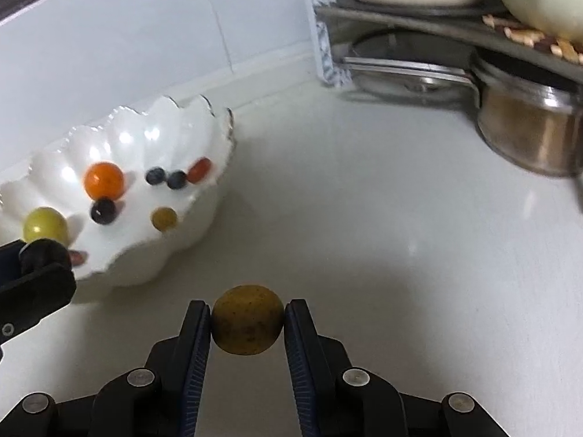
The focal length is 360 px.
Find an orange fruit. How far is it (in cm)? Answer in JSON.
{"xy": [104, 180], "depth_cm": 35.8}
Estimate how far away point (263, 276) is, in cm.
26.5
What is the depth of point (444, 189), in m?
0.28
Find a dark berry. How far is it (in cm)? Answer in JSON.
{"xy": [104, 209], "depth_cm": 33.9}
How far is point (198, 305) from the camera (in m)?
0.12
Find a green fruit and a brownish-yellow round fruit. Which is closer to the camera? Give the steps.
Green fruit: pixel (43, 224), depth ≈ 31.0 cm
Brownish-yellow round fruit: pixel (246, 313), depth ≈ 11.8 cm
Depths: 11.8 < 31.0
Answer: brownish-yellow round fruit
